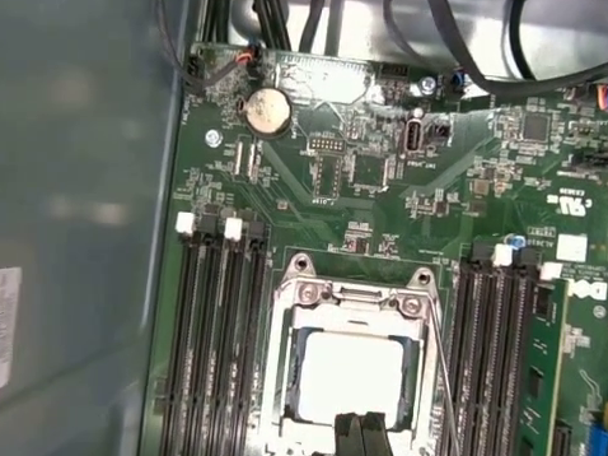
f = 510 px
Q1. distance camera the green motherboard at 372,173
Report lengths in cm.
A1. 23 centimeters.

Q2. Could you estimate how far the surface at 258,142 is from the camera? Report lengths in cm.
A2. 23 centimeters.

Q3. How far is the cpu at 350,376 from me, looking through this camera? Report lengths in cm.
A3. 22 centimeters.

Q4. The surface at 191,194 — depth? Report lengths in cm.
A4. 23 centimeters.

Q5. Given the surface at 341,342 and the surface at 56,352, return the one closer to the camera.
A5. The surface at 56,352.

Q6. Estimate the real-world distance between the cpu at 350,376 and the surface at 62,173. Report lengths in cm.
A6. 14 centimeters.

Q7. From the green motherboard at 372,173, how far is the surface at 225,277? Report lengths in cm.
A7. 8 centimeters.

